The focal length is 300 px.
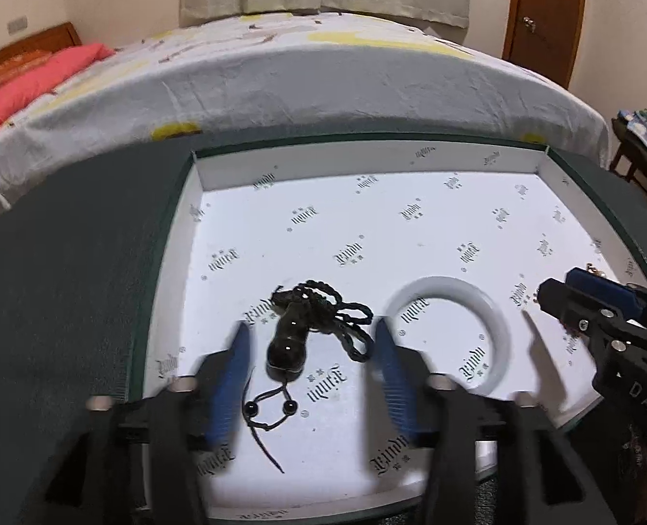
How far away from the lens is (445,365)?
0.409 feet

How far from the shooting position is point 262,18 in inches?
39.00

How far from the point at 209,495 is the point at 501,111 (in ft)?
1.729

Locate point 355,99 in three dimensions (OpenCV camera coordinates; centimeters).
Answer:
(4.3, -21.1, 33.9)

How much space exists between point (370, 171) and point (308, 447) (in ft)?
0.624

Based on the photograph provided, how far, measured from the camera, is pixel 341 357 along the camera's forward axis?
12.9cm

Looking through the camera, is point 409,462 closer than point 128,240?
Yes

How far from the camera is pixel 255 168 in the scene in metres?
0.202

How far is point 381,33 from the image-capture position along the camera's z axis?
1.498 feet

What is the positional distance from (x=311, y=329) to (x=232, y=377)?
57mm

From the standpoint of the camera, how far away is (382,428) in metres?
0.107

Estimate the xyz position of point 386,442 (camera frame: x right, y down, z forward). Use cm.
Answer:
(2.7, 7.4, 10.3)

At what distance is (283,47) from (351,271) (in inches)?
12.78

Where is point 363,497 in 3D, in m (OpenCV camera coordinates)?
(0.016, 0.092, 0.087)

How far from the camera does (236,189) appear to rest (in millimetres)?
206

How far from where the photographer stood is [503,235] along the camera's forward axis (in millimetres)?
181

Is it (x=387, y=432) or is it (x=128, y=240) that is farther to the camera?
(x=128, y=240)

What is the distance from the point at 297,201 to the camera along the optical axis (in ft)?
0.647

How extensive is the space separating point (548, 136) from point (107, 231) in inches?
24.95

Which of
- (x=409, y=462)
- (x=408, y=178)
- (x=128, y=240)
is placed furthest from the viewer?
(x=408, y=178)

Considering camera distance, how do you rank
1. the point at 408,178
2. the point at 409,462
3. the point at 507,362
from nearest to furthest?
1. the point at 409,462
2. the point at 507,362
3. the point at 408,178

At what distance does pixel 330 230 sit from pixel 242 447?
0.130 m

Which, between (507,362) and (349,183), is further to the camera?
(349,183)
